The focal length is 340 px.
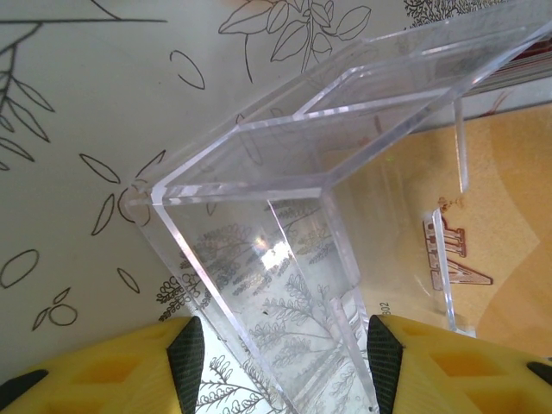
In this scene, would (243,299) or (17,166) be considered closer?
(17,166)

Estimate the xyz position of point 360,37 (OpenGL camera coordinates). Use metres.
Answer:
(0.029, 0.060, -0.118)

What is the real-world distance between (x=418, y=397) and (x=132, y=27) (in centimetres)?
9.3

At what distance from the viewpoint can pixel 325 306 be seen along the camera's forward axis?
0.129 metres

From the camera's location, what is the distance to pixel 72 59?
6.5 centimetres

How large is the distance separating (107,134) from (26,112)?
0.014m

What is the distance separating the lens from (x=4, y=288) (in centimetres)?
6.4

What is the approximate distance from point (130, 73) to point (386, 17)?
100 millimetres

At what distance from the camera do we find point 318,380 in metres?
0.139

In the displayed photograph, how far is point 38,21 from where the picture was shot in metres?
0.061

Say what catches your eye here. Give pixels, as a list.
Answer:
- clear plastic tray [285,172]

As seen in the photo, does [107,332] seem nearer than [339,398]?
Yes

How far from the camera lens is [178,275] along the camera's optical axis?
0.289 feet

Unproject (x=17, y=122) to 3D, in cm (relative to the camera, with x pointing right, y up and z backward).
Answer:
(-4.8, 1.6, -6.1)

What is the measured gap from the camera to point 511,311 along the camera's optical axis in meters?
0.094

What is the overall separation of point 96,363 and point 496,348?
81 mm

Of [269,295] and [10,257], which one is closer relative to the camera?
[10,257]

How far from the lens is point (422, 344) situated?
0.070m
